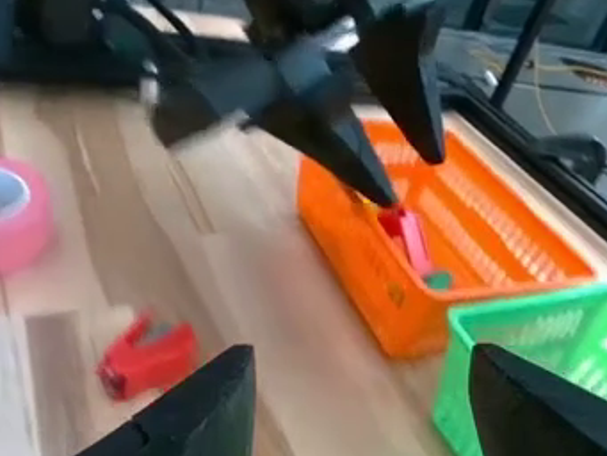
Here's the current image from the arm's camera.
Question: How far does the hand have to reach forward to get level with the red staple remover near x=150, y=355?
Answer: Roughly 10.3 cm.

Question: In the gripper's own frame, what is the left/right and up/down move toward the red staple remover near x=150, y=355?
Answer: Left 7.7 cm and down 5.6 cm.

